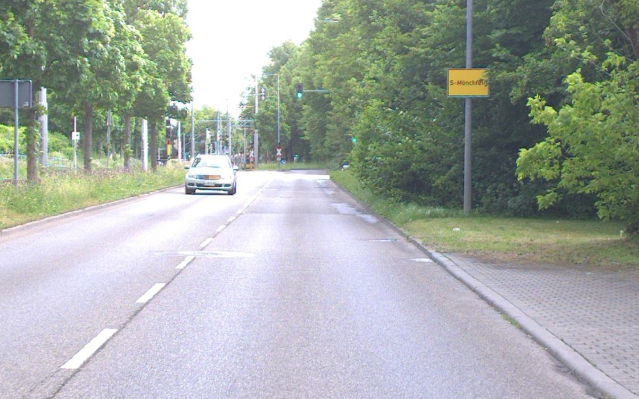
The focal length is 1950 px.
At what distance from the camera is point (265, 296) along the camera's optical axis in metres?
21.1

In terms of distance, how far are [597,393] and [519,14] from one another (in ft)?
115

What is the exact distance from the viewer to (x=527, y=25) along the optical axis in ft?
139

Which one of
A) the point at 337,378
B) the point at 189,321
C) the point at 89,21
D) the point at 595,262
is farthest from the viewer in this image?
the point at 89,21

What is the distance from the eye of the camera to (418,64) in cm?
4742

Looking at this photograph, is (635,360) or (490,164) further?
(490,164)

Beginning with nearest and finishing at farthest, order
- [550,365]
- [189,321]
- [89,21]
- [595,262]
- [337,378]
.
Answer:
[337,378]
[550,365]
[189,321]
[595,262]
[89,21]

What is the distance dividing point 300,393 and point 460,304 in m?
7.95

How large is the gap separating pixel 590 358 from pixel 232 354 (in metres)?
2.72

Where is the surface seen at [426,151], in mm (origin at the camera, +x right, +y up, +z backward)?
(2407, 1061, -43742)

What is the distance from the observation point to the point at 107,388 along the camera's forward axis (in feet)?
41.4

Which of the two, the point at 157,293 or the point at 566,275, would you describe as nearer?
the point at 157,293

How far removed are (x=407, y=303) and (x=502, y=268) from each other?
539 cm

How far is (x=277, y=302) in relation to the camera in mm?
20181

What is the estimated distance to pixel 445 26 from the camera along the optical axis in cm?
4653

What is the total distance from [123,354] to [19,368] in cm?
124

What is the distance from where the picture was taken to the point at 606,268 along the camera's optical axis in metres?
25.2

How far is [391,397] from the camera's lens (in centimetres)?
1238

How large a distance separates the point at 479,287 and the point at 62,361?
30.5 feet

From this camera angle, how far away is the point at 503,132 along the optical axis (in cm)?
4215

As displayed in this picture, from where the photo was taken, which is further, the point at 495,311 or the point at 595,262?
the point at 595,262

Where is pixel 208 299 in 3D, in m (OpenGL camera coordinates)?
(-1.15, -1.03, -20.35)

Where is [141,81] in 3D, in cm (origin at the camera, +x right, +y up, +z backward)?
(-563, 370, -6184)
